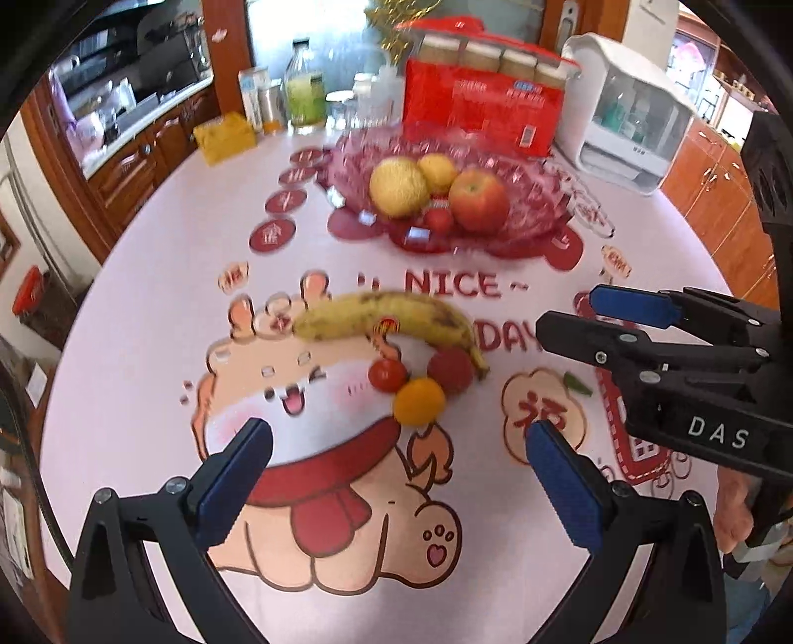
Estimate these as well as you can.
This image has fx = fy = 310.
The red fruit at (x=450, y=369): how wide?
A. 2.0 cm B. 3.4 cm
B. 3.4 cm

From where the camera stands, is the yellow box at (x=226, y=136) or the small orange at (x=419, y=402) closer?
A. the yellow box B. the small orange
B. the small orange

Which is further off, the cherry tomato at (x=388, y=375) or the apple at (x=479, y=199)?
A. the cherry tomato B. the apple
B. the apple

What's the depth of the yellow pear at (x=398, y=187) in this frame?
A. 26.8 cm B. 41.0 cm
A. 26.8 cm

